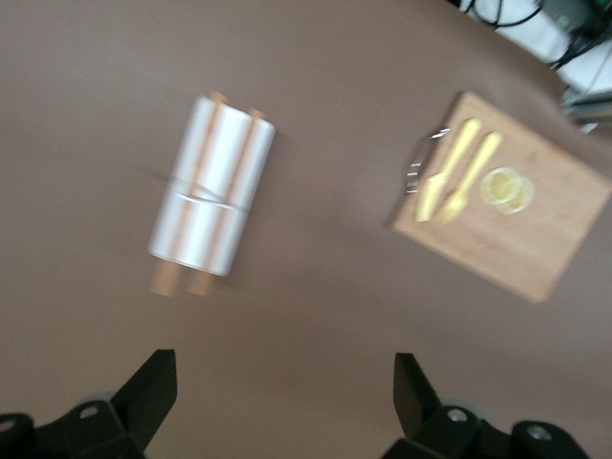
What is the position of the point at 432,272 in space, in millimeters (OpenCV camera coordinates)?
(212, 66, 636)

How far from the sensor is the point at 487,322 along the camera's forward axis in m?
0.675

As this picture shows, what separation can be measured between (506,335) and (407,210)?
0.323m

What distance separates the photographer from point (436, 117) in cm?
57.9

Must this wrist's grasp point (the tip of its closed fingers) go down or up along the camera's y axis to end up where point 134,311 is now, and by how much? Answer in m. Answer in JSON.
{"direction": "down", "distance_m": 0.057}

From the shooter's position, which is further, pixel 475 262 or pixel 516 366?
pixel 516 366

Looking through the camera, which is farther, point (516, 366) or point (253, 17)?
point (516, 366)

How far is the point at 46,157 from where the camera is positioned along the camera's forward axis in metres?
0.501

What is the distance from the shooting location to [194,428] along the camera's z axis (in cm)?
62.5

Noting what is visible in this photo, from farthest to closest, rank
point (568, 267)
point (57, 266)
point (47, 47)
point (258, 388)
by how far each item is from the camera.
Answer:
point (568, 267) → point (258, 388) → point (57, 266) → point (47, 47)

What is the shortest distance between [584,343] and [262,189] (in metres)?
0.692

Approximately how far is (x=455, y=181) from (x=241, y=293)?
1.264ft

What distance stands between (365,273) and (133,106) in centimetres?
42.6

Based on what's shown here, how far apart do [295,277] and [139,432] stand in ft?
1.570

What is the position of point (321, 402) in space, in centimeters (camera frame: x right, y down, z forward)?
(2.3, 29.9, 65.4)

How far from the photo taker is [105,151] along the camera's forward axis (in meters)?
0.511

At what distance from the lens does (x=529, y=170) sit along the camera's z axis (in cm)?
61.1

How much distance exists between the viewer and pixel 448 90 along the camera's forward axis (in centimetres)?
57.3

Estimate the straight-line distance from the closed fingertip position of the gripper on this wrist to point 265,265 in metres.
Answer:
0.424

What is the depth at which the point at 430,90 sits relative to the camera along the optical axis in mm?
568

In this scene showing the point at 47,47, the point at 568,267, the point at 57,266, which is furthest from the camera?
the point at 568,267

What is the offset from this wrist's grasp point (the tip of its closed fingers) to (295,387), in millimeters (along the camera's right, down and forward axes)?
(-12, 205, 476)

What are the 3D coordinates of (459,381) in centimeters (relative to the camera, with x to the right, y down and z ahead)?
(28.3, 27.8, 69.3)

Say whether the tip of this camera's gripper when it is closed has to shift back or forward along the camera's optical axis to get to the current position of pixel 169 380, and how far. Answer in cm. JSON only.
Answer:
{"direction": "back", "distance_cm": 1.9}

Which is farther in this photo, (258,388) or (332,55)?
(258,388)

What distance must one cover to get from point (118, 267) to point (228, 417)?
31.3 centimetres

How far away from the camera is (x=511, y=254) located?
2.104ft
